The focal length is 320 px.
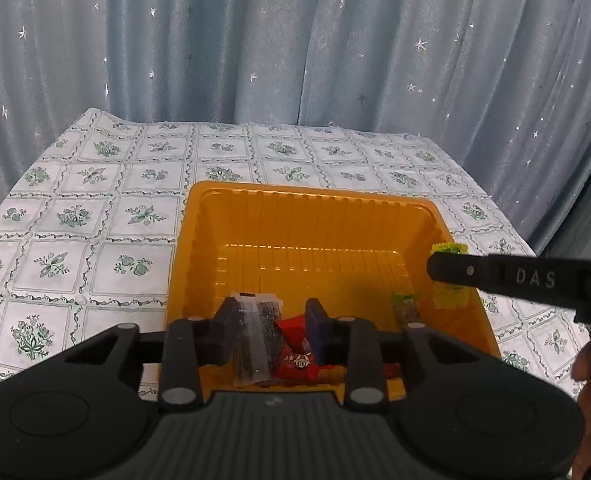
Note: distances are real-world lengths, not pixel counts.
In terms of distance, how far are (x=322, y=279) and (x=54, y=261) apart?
0.30 m

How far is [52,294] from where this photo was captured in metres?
0.25

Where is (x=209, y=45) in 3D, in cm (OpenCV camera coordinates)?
(-16.5, -38.4, 53.3)

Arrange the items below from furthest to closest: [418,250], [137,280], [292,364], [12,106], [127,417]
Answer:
1. [12,106]
2. [418,250]
3. [137,280]
4. [292,364]
5. [127,417]

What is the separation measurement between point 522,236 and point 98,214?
4.912ft

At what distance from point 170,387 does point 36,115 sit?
2.396ft

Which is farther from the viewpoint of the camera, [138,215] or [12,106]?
[12,106]

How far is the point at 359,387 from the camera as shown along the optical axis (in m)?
0.07

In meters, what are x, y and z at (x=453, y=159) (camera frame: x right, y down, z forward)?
(0.485, -0.238, 0.868)

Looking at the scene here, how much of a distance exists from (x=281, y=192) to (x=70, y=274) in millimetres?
240

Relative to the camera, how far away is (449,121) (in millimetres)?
777

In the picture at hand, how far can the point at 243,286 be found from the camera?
0.31 metres

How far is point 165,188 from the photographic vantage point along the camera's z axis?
40.1cm

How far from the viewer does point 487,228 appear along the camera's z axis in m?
0.46

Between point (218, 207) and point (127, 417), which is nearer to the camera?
point (127, 417)

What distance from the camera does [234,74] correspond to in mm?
564

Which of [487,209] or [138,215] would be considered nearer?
[138,215]

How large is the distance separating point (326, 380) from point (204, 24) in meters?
0.62

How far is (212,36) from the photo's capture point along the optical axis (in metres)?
0.52

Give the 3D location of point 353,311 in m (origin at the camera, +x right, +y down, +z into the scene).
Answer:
(0.059, 0.072, 0.314)

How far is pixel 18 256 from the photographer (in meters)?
0.27

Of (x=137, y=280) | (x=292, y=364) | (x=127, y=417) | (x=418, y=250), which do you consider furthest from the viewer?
(x=418, y=250)

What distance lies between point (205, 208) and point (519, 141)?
0.89 meters
